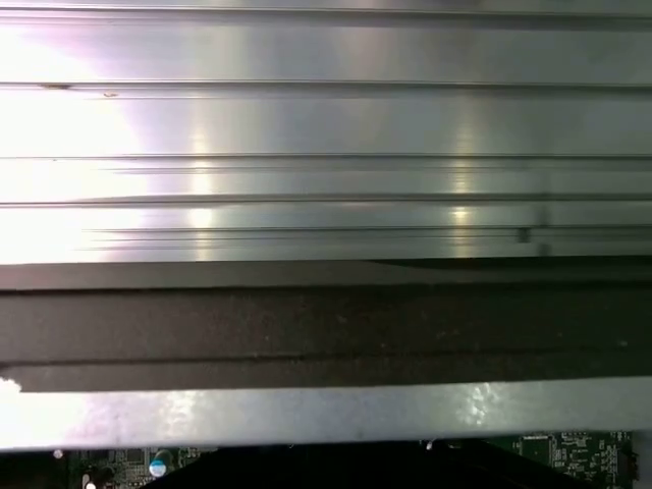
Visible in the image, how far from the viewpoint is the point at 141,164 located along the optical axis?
21.5cm

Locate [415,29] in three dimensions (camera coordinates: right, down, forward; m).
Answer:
(0.048, -0.119, 0.214)

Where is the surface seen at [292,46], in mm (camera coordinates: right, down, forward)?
(-18, -108, 213)

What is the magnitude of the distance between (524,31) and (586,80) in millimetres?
45

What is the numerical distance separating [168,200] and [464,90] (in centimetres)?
17.2

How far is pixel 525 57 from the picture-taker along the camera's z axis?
218 millimetres

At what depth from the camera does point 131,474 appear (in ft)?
0.63

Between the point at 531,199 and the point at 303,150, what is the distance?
0.13m

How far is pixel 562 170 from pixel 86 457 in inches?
11.33

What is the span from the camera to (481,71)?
0.717ft

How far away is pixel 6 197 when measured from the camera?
211mm

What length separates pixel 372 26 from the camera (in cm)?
21.3

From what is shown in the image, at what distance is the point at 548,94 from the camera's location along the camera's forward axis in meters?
0.22

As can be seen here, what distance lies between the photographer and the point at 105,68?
210mm

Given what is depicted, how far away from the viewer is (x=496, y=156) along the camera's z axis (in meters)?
0.22

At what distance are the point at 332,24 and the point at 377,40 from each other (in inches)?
0.99

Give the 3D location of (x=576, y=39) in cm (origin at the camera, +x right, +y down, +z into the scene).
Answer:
(13.6, -11.5, 21.7)

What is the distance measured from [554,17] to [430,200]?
4.65 inches
